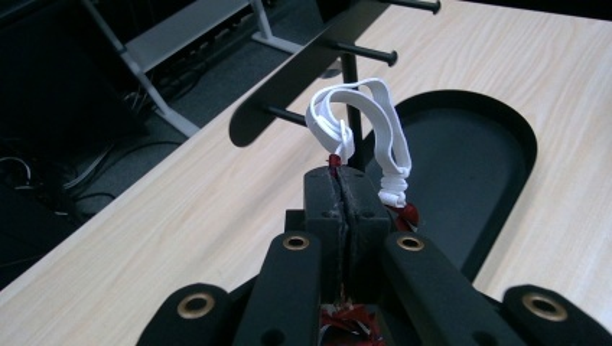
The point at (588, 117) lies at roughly 34.3 cm from the camera.
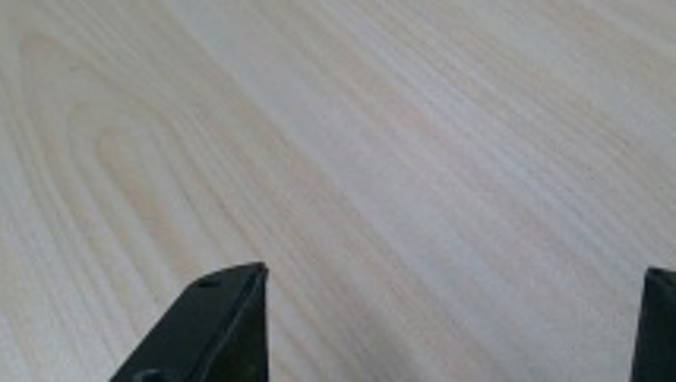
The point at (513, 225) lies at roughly 14.4 cm from the camera.
